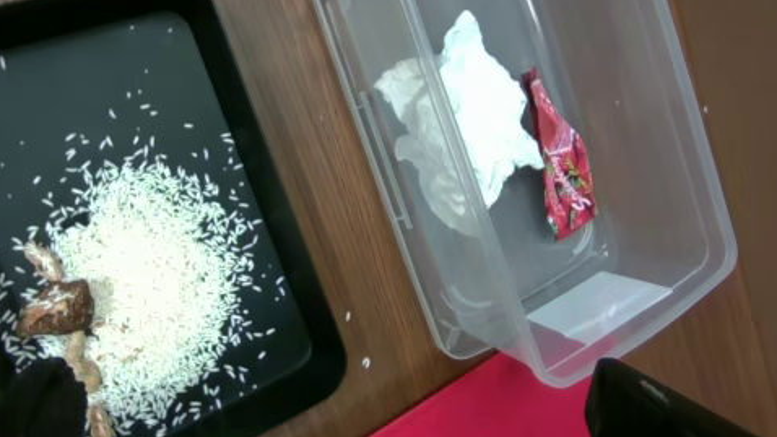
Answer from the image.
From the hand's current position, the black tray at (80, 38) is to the left.
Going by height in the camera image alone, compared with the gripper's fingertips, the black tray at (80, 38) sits higher.
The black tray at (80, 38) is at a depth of 0.315 metres.
